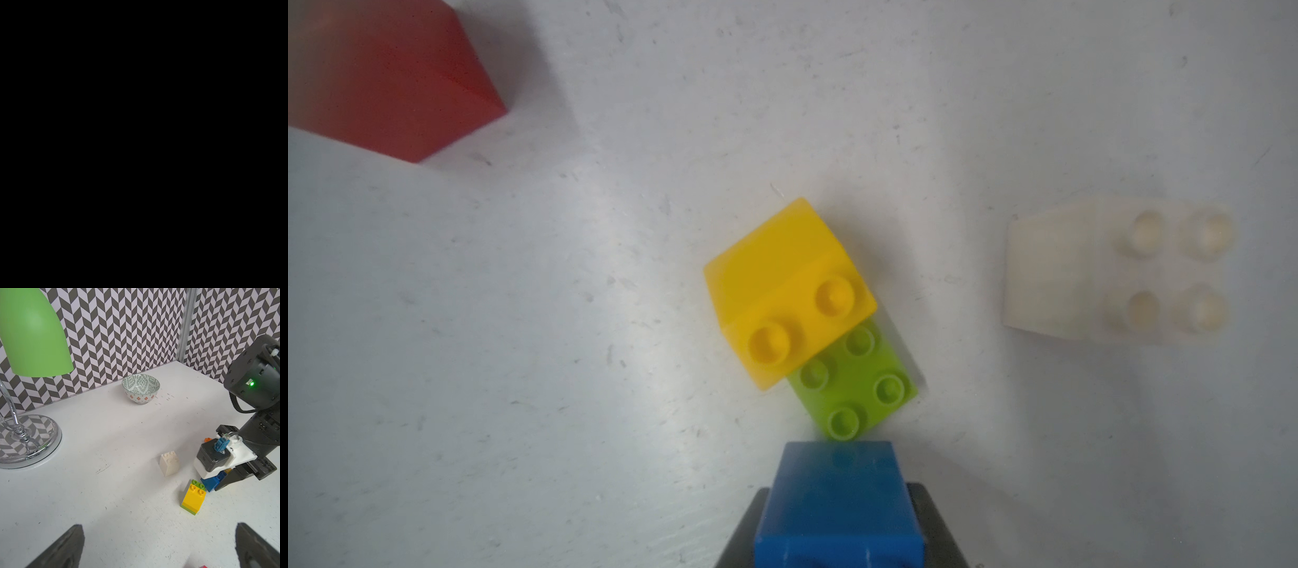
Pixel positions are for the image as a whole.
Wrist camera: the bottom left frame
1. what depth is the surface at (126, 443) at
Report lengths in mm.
Roughly 387 mm from the viewpoint.
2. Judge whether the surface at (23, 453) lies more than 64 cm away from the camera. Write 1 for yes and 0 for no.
0
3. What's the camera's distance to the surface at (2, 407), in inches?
Roughly 16.6 in from the viewpoint.
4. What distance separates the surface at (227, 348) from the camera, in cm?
67.0 cm, roughly.
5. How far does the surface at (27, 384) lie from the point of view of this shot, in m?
Close to 0.431 m.
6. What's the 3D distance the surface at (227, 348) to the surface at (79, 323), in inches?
~23.1 in
